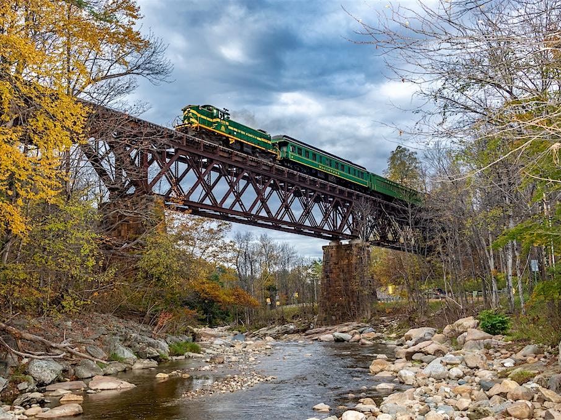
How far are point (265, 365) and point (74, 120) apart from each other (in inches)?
450

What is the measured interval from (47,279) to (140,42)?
29.7 feet

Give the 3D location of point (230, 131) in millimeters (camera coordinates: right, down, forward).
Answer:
(-3114, -4926, 30690)

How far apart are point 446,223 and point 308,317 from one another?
20.3 m

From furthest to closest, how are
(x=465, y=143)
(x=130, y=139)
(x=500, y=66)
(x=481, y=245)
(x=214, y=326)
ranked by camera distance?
(x=214, y=326), (x=481, y=245), (x=130, y=139), (x=465, y=143), (x=500, y=66)

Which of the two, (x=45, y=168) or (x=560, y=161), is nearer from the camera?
(x=560, y=161)

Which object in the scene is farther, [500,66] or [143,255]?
[143,255]

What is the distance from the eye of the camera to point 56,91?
12876 millimetres

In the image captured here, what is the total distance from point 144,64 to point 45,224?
7371 millimetres

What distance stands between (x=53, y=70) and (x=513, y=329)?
58.6ft

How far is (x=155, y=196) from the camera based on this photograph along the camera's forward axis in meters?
23.5

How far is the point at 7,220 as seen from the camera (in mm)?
12012

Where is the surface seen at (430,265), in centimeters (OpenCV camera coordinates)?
(1161, 433, 3768)

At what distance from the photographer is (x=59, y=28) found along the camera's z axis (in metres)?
13.9

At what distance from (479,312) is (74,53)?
69.0ft

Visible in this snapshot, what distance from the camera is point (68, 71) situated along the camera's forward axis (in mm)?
15073

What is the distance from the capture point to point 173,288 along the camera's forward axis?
2417cm

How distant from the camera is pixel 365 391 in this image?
12.5m

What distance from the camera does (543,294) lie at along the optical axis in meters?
10.7

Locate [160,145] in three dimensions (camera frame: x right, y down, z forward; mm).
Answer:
(-6122, -3297, 25092)

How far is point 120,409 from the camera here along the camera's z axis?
1100cm

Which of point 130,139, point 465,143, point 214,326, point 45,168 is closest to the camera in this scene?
point 465,143

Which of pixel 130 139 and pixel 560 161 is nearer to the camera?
pixel 560 161
